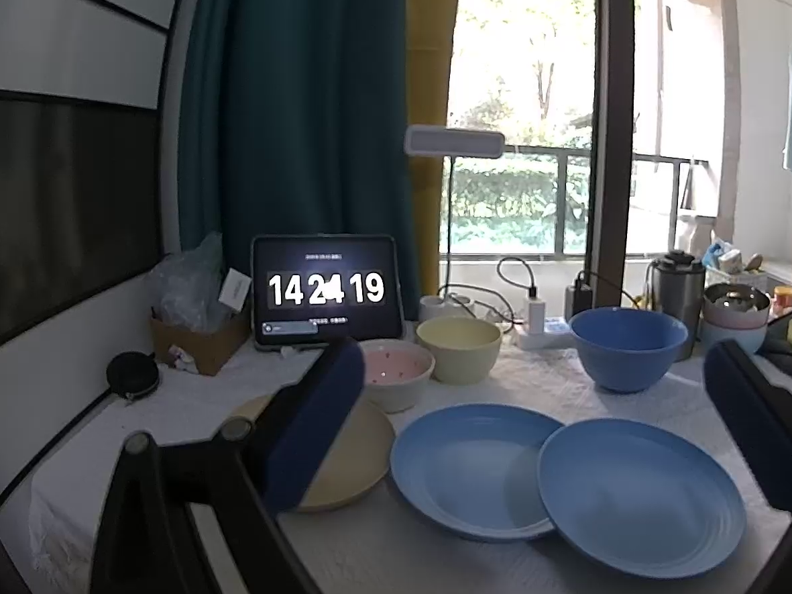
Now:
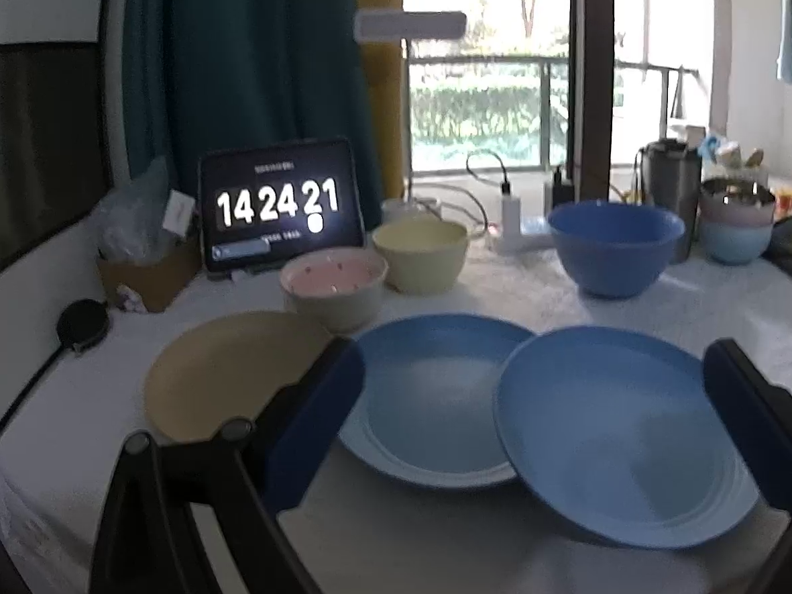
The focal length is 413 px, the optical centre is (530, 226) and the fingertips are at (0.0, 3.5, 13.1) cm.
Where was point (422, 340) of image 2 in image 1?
[464, 425]
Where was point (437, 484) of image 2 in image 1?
[487, 535]
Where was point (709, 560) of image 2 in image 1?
[701, 592]
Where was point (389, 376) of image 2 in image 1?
[441, 453]
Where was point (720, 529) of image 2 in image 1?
[709, 564]
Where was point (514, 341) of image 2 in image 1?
[545, 429]
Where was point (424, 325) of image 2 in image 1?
[465, 413]
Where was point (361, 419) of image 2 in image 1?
[421, 486]
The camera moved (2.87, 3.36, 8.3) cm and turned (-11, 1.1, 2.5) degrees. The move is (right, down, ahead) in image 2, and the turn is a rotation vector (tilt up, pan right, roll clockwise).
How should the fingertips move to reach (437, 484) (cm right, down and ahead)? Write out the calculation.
Match in image 1: (487, 535)
Lens distortion: too large to triangulate
Estimated depth ≈ 20.3 cm
Right of the camera ≈ -5.4 cm
Down from the camera ≈ 15.1 cm
Offset = (right, down, depth) − fingertips = (-5.4, 15.1, 20.3) − (0.0, 3.5, 13.1) = (-5.4, 11.6, 7.2) cm
Would closing now pinch that exact spot? no
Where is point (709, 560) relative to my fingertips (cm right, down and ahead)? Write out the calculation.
Match in image 1: (701, 592)
Lens distortion: too large to triangulate
Estimated depth ≈ 16.0 cm
Right of the camera ≈ 10.2 cm
Down from the camera ≈ 19.0 cm
Offset = (right, down, depth) − fingertips = (10.2, 19.0, 16.0) − (0.0, 3.5, 13.1) = (10.2, 15.5, 2.9) cm
Would closing now pinch that exact spot? no
